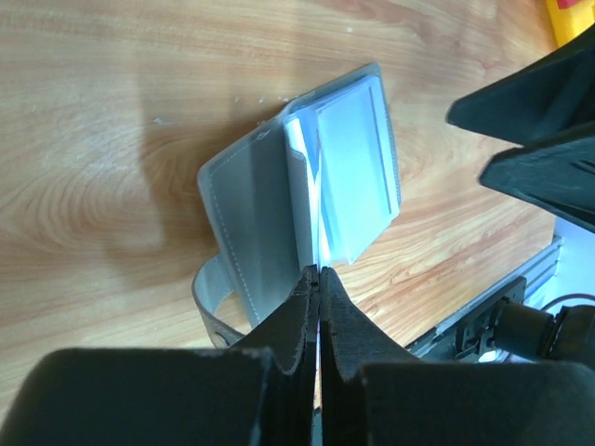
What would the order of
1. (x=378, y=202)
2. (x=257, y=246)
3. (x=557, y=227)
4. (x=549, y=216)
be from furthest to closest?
(x=557, y=227) > (x=549, y=216) > (x=378, y=202) > (x=257, y=246)

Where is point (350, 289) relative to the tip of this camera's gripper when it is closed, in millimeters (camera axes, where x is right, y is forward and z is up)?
(29, 133, -28)

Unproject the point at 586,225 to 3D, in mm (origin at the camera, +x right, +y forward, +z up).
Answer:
(129, 170, -1)

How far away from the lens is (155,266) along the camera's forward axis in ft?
0.59

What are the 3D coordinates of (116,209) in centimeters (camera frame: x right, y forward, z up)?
(-7.2, 16.4, 0.5)

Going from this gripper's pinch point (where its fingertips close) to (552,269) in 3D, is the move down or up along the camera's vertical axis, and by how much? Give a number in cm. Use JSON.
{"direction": "down", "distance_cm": 6.5}

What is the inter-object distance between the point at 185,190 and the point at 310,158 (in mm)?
65

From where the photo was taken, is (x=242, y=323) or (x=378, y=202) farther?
(x=378, y=202)

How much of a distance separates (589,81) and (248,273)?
0.20 m

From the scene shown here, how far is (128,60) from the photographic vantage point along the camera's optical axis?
0.511 feet

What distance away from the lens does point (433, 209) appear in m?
0.34

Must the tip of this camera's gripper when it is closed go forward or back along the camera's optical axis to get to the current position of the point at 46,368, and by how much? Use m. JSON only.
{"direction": "back", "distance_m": 0.115}

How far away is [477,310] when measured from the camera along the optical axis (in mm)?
455

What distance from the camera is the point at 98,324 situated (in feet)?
0.55

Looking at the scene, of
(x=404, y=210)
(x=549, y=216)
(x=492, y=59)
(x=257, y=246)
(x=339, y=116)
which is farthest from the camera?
(x=549, y=216)

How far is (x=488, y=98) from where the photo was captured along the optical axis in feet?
0.67

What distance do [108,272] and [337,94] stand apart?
14.3 centimetres

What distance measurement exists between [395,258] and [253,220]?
6.55 inches

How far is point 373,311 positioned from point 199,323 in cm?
15.3

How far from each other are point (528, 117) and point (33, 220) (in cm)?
23.3

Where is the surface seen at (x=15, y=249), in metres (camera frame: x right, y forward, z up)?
(-0.097, 0.144, -0.009)

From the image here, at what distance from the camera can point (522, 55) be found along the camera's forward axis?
0.41 m

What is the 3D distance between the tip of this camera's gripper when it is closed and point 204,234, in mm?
70

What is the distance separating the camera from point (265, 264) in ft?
0.64

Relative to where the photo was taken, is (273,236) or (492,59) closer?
(273,236)

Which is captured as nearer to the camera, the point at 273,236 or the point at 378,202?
the point at 273,236

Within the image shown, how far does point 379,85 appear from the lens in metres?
0.24
